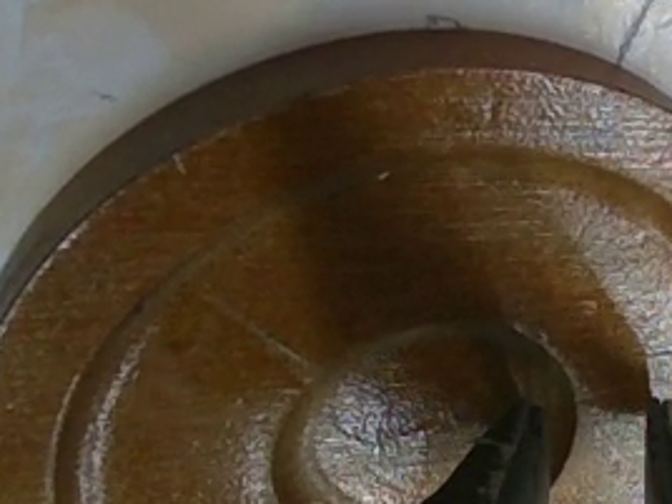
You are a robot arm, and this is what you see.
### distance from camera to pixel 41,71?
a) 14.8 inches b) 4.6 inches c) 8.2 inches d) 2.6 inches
b

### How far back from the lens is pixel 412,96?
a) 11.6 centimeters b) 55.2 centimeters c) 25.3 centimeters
a

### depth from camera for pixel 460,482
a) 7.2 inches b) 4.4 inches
b

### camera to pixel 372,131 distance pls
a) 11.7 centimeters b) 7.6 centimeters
a

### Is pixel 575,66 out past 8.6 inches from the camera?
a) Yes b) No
b

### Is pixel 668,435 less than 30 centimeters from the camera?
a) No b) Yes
b

